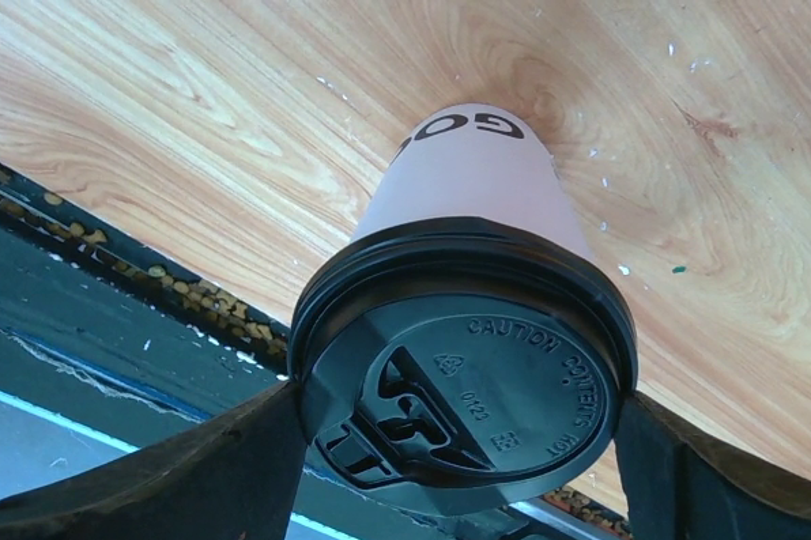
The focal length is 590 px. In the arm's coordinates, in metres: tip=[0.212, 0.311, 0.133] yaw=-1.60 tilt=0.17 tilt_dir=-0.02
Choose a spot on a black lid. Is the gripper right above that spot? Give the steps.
Black lid: at (461, 347)
Spot straight below the gripper: (459, 393)
Gap right in the image ≈ 0.002 m
Gap up in the image ≈ 0.021 m
Image right, in the arm's axes = (cos(yaw), sin(yaw)) = (cos(-1.60), sin(-1.60)) = (-0.029, -1.000)
Image up, in the arm's axes = (-sin(yaw), cos(yaw)) = (1.000, -0.029)
Move = gap right × image right + gap up × image up = 0.002 × (-0.029, -1.000) + 0.021 × (1.000, -0.029) = (0.021, -0.003) m
Target = tip + move = (0.212, 0.311) + (0.021, -0.003) = (0.233, 0.308) m
Distance to move = √(0.021² + (-0.003)²) = 0.021 m
Lined up (within 0.02 m)? 0.021 ≥ 0.02, so no
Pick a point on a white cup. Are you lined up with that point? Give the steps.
White cup: at (470, 169)
Spot straight below the gripper: (459, 393)
Gap right in the image ≈ 0.003 m
Gap up in the image ≈ 0.038 m
Image right, in the arm's axes = (cos(yaw), sin(yaw)) = (cos(-1.60), sin(-1.60)) = (-0.029, -1.000)
Image up, in the arm's axes = (-sin(yaw), cos(yaw)) = (1.000, -0.029)
Move = gap right × image right + gap up × image up = 0.003 × (-0.029, -1.000) + 0.038 × (1.000, -0.029) = (0.038, -0.004) m
Target = tip + move = (0.212, 0.311) + (0.038, -0.004) = (0.250, 0.307) m
Distance to move = √(0.038² + (-0.004)²) = 0.038 m
Lined up (within 0.02 m)? 0.038 ≥ 0.02, so no
